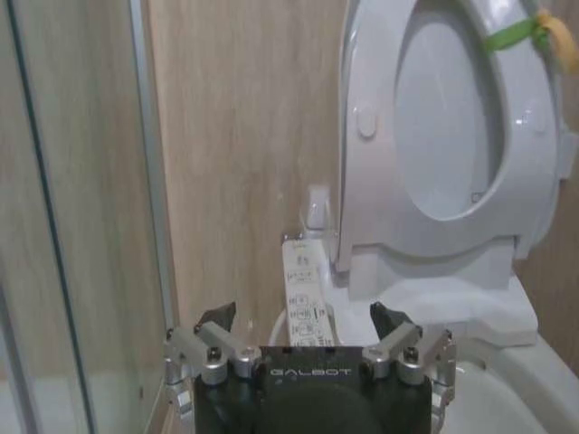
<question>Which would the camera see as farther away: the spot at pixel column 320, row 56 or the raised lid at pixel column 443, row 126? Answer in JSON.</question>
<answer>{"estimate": "spot at pixel column 320, row 56"}</answer>
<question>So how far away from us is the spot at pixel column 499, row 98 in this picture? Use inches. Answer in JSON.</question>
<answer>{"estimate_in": 20.3}</answer>
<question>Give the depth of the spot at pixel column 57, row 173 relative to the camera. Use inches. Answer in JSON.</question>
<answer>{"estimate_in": 16.4}</answer>
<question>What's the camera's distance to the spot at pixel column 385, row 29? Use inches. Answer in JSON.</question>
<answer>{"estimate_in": 19.4}</answer>
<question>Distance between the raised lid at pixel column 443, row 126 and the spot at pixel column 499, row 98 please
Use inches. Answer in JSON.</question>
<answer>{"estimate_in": 3.8}</answer>
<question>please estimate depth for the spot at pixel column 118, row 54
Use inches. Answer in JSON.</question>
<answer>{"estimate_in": 24.5}</answer>
